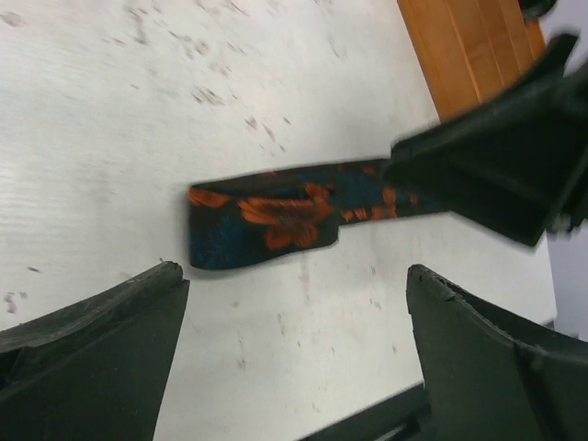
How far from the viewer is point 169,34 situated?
242 millimetres

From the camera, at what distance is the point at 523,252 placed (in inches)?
22.57

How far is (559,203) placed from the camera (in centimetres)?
16.9

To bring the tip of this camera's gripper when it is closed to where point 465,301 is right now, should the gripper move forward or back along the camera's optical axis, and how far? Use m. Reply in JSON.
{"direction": "back", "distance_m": 0.050}

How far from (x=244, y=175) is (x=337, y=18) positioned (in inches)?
7.43

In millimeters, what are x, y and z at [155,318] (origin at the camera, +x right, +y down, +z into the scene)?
(-42, 30, 123)

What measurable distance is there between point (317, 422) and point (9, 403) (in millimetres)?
247

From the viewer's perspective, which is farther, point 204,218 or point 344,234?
point 344,234

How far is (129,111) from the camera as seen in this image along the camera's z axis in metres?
0.220

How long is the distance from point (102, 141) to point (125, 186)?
2.5 centimetres

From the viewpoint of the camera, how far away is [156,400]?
4.87 inches

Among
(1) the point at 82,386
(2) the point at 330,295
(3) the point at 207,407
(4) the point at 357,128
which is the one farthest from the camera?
(4) the point at 357,128

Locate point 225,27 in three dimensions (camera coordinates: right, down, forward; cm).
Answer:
(-4.6, -13.1, 27.0)

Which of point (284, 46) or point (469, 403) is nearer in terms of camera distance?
point (469, 403)

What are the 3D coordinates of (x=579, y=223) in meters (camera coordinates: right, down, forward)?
(0.135, 0.002, 0.182)

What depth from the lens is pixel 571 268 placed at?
0.666 m

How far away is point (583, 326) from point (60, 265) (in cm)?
78.4

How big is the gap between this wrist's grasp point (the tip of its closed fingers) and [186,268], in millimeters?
101

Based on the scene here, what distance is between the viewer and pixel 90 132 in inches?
8.08

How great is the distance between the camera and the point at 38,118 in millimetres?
191

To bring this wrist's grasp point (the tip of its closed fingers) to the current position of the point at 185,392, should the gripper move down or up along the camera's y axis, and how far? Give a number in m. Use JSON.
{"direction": "down", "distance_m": 0.076}

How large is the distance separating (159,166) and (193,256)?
0.183 feet

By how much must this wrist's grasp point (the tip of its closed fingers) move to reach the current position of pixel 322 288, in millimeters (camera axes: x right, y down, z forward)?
(21, 32, 147)

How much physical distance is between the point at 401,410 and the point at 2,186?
328 mm

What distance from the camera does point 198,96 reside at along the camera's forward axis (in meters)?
0.250

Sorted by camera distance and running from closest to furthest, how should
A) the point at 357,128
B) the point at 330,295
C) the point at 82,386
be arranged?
the point at 82,386
the point at 330,295
the point at 357,128
